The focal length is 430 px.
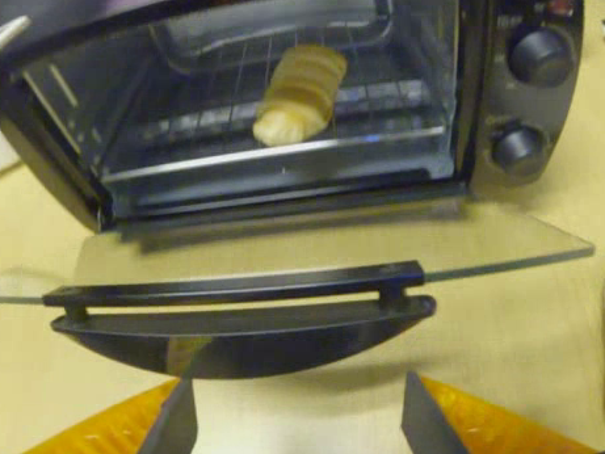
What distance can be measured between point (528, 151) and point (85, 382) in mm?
342

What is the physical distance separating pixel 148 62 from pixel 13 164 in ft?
0.871

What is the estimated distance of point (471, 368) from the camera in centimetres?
23.0

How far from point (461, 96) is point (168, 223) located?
0.223 m

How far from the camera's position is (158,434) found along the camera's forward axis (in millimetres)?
102

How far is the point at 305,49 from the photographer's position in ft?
0.985

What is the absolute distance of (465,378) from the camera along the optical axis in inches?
8.95

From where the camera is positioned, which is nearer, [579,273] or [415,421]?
[415,421]

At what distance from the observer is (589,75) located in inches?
15.48

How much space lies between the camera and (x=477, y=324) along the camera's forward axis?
9.76 inches

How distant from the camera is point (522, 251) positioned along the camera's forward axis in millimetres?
277

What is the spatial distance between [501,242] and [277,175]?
16.8 centimetres

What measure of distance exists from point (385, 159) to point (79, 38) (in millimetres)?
206

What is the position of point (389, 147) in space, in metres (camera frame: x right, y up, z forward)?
(0.056, 0.059, 0.269)

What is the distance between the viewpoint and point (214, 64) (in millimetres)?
403

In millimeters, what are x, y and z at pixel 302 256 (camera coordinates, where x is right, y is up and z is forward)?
(0, -24, 302)

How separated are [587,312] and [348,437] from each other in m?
0.179

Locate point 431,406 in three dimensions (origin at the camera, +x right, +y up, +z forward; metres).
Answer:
(0.040, -0.065, 0.121)

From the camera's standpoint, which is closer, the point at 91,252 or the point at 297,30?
the point at 91,252

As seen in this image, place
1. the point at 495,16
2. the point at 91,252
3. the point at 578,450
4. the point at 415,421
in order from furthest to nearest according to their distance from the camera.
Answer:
the point at 91,252 > the point at 495,16 > the point at 415,421 > the point at 578,450

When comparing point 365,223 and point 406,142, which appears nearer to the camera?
point 406,142

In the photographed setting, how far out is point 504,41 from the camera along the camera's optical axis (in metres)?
0.180

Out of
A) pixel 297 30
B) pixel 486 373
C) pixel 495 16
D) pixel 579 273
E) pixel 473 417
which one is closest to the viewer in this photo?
pixel 473 417
